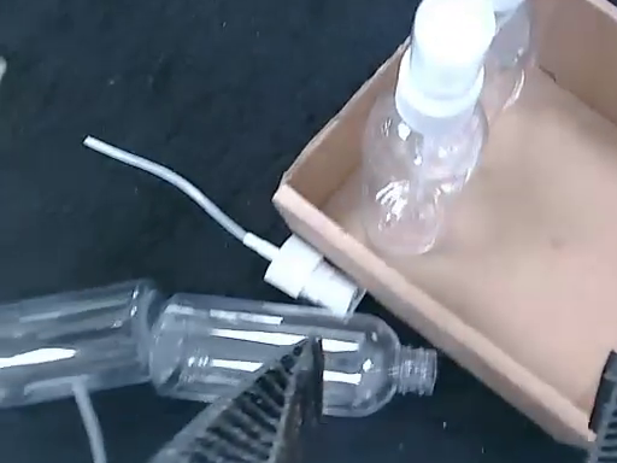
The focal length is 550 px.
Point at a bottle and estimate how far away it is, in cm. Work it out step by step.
Position in the image: (210, 340)
Opposite edges: (152, 342), (435, 374)
Size in pixels = sqrt((435 - 152)**2 + (374 - 342)**2) = 285 px
Physical size ~ 11.8 cm
Depth = focal length * physical size / size in pixels = 550 * 11.8 / 285 = 22.8 cm
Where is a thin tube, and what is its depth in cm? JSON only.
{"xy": [250, 239], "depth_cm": 24.7}
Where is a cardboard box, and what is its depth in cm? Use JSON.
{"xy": [615, 205], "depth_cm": 25.9}
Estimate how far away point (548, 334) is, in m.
0.245
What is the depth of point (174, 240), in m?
0.257
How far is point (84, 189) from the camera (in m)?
0.264
